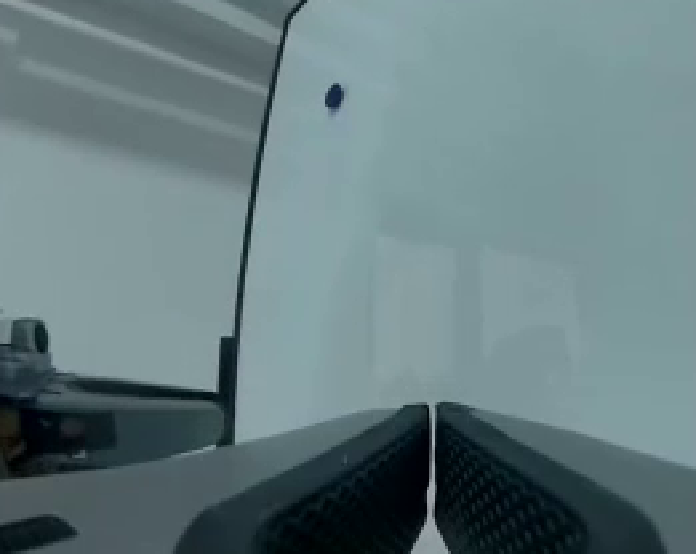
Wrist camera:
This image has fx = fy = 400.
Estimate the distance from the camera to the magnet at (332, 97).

44 centimetres.

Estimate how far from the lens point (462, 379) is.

25 centimetres.

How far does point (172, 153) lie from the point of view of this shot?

114 centimetres.

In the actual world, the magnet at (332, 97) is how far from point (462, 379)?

35 centimetres.

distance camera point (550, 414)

19 centimetres.

